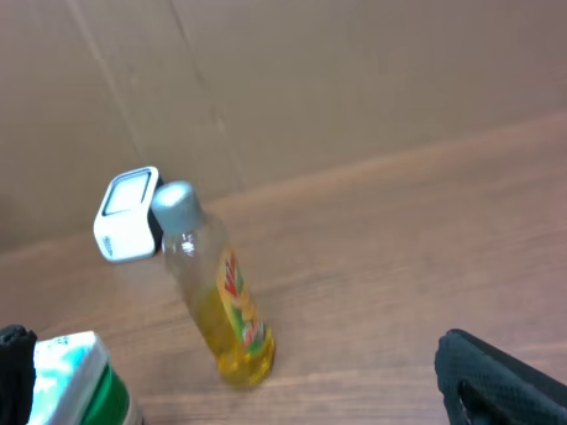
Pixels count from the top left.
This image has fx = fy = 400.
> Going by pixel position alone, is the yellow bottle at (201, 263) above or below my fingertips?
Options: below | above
above
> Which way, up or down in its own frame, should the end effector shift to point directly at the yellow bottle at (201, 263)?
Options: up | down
down
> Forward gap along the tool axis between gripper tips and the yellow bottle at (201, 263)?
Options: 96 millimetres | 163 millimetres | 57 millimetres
163 millimetres
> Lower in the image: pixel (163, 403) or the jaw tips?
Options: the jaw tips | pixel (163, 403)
pixel (163, 403)
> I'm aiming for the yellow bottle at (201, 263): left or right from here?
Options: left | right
left
